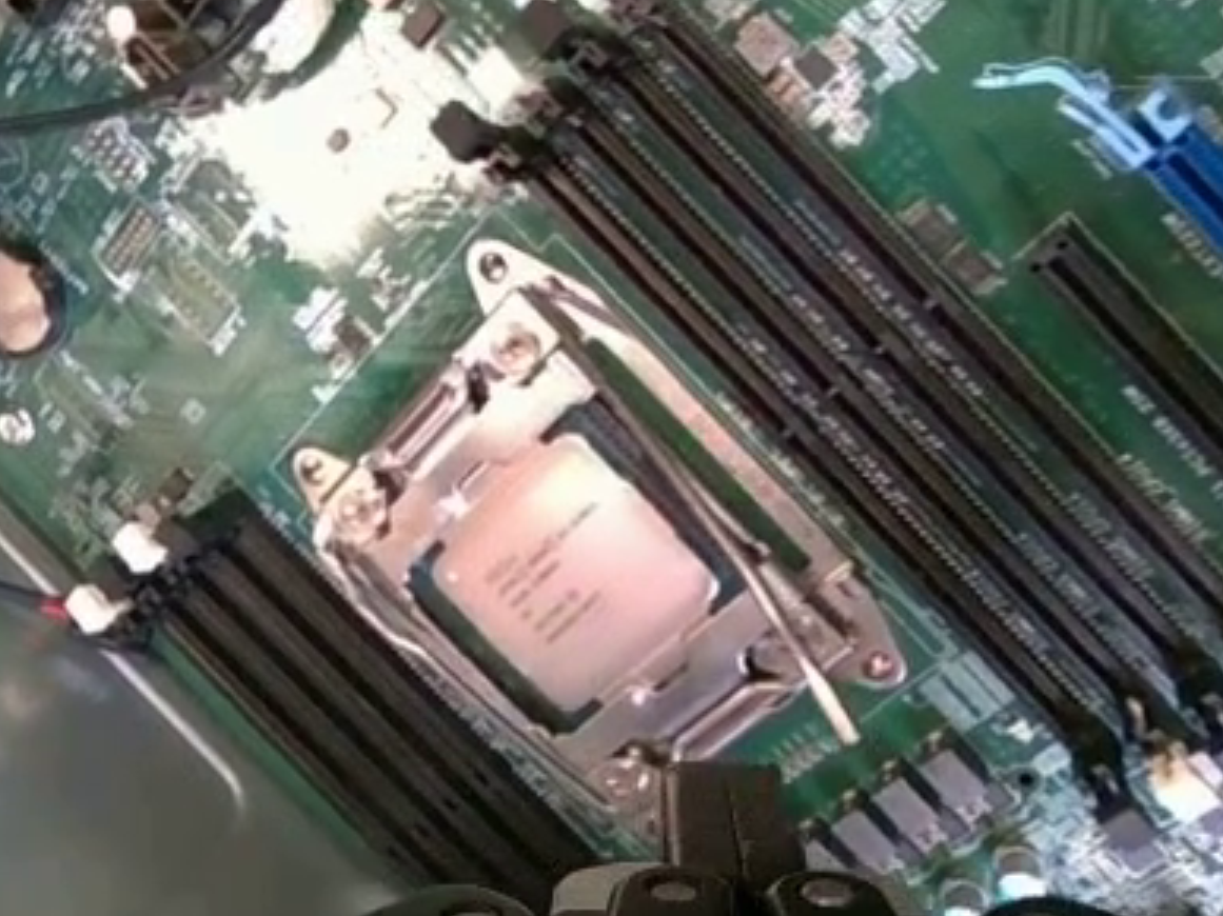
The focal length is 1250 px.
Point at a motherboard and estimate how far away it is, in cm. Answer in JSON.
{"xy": [883, 77], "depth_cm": 18.6}
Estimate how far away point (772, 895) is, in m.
0.112
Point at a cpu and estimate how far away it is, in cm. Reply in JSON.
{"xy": [567, 573], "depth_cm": 22.1}
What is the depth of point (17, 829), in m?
0.224
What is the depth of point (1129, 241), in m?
0.184
